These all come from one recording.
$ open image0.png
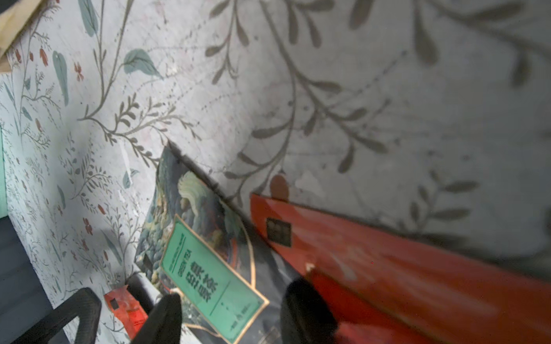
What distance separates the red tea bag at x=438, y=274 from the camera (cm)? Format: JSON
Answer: {"estimate_cm": 6.7}
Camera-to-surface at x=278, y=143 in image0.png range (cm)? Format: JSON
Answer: {"estimate_cm": 8.3}
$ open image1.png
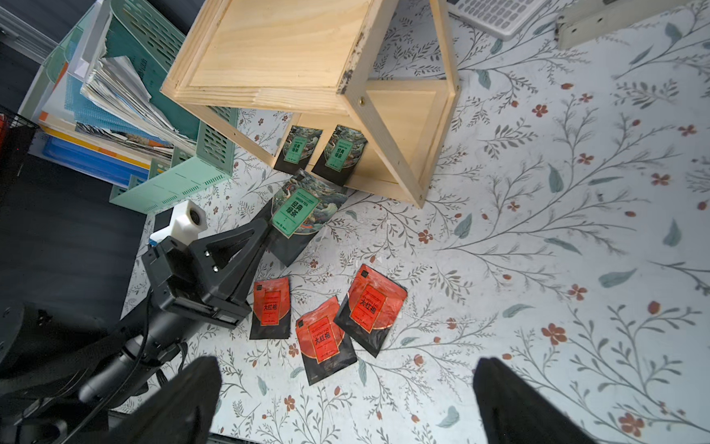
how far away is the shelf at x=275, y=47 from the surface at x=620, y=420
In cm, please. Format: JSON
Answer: {"estimate_cm": 46.2}
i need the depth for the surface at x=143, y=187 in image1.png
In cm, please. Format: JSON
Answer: {"estimate_cm": 61.5}
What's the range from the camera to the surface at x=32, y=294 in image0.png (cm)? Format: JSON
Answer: {"estimate_cm": 49.1}
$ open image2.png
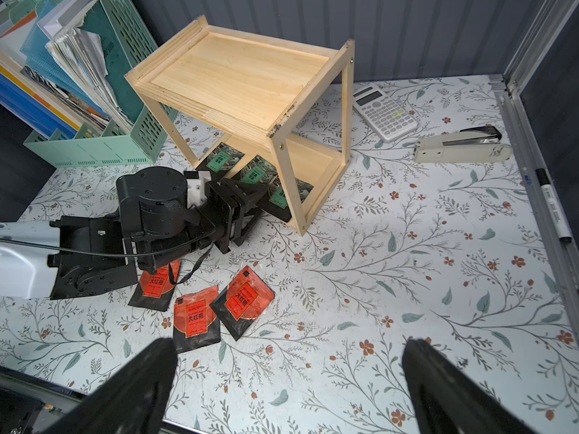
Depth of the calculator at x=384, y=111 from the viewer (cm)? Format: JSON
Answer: {"estimate_cm": 53.9}
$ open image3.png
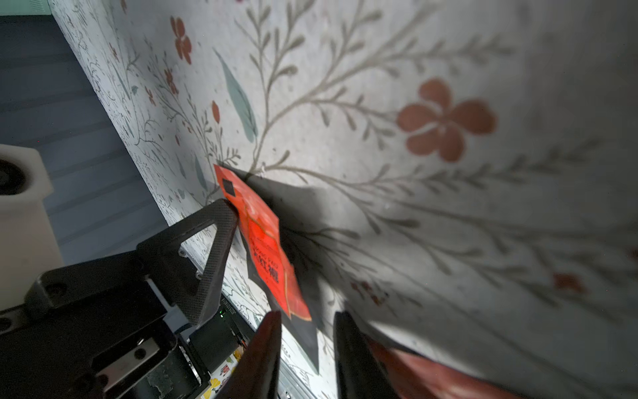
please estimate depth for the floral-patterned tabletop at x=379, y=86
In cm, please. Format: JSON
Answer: {"estimate_cm": 4.5}
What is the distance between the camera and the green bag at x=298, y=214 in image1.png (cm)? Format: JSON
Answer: {"estimate_cm": 27.7}
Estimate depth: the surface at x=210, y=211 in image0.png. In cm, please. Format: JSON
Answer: {"estimate_cm": 10.5}
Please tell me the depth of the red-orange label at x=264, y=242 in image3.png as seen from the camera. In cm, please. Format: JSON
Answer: {"estimate_cm": 10.5}
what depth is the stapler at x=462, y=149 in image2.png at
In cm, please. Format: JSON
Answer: {"estimate_cm": 44.6}
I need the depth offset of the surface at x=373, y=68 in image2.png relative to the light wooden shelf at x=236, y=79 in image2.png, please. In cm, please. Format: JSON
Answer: {"estimate_cm": 27.4}
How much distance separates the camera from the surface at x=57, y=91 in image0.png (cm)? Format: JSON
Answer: {"estimate_cm": 15.8}
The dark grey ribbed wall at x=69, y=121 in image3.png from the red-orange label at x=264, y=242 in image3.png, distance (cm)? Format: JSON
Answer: {"estimate_cm": 53.1}
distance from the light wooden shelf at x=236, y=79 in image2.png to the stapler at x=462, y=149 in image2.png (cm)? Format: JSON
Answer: {"estimate_cm": 41.6}
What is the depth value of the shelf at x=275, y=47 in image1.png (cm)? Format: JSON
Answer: {"estimate_cm": 28.3}
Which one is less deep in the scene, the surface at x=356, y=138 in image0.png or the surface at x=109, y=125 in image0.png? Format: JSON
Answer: {"estimate": "surface at x=356, y=138 in image0.png"}
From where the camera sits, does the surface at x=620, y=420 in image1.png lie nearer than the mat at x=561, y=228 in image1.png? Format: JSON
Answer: {"estimate": true}
